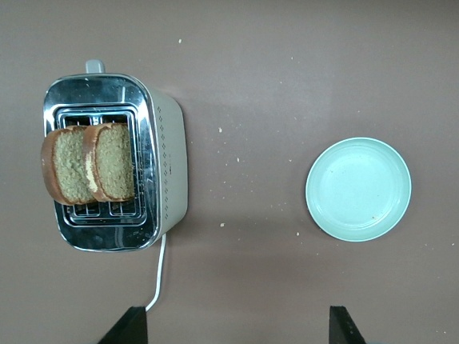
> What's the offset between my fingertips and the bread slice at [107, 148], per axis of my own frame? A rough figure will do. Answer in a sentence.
Using the gripper's own axes, the move from the fingertips to the bread slice at [107, 148] is 7 inches left, 4 inches up and 10 inches forward.
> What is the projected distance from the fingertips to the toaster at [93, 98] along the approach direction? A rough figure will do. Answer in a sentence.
The remaining forward travel before the fingers are even with the toaster at [93, 98] is 10 inches.
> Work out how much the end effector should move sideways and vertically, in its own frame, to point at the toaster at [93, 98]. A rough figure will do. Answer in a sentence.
The in-plane displacement from the gripper axis to the toaster at [93, 98] amounts to 8 inches left and 7 inches up.
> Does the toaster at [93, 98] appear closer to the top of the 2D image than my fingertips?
Yes.
